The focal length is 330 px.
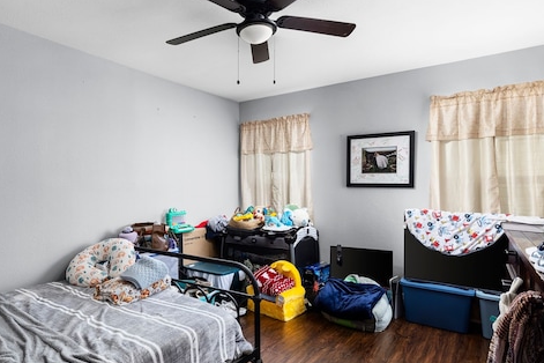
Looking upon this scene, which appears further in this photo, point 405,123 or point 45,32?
point 405,123

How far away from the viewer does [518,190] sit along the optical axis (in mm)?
3347

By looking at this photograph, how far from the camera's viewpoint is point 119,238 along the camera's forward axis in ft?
9.96

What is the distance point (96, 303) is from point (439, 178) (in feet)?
11.1

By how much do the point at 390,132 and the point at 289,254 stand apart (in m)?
1.78

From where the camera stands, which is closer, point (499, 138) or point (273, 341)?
point (273, 341)

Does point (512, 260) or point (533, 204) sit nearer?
point (512, 260)

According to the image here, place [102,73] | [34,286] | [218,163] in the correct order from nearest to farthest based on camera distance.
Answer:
[34,286]
[102,73]
[218,163]

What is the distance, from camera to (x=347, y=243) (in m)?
4.15

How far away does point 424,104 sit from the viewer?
3726mm

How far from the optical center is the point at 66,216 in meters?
2.76

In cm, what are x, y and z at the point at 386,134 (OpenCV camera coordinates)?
(125, -52, 390)

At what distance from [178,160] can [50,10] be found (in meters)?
2.01

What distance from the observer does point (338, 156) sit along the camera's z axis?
4227 millimetres

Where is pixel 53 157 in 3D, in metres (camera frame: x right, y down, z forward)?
(-1.87, -0.20, 2.67)

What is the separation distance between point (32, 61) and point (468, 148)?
4.04 metres

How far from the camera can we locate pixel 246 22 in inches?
81.2

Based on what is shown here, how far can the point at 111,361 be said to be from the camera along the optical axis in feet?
4.90

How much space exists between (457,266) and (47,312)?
10.8 ft

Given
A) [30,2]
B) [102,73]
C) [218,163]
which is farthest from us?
[218,163]

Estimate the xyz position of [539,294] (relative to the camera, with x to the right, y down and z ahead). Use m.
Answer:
(1.13, 0.48, 1.55)

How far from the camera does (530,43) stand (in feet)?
10.4

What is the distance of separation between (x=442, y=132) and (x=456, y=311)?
67.8 inches
